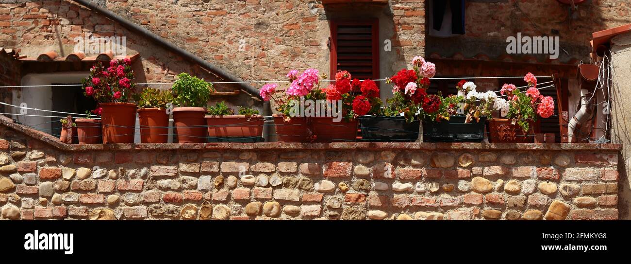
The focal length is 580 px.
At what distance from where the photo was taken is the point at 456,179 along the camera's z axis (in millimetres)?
6316

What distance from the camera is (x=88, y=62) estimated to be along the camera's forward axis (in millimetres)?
9055

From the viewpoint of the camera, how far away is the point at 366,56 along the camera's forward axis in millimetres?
8688

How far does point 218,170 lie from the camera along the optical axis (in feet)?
21.1

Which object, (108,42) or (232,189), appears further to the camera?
(108,42)

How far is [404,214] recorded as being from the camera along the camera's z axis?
6.29 m

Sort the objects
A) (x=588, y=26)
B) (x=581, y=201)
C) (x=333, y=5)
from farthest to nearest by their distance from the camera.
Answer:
(x=588, y=26)
(x=333, y=5)
(x=581, y=201)

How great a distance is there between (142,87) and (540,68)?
681 cm

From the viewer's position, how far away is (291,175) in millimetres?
6379

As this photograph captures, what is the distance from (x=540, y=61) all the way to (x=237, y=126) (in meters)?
6.14

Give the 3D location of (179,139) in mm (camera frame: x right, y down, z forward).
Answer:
(-1555, 89, 6676)

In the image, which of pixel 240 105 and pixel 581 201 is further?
pixel 240 105

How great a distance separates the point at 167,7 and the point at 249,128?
361 cm

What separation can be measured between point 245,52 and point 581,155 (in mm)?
5075

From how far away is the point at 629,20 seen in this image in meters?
10.8

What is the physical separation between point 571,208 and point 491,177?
911 mm

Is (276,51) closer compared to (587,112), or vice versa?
(587,112)

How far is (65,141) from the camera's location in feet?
22.0

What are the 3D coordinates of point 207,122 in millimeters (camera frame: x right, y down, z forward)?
(-1226, -105, 6668)

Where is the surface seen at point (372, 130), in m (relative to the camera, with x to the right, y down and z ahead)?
(0.61, -0.02, 6.35)

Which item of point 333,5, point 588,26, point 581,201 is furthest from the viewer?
point 588,26

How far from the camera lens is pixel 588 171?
20.7 feet

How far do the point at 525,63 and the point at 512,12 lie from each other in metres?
1.06
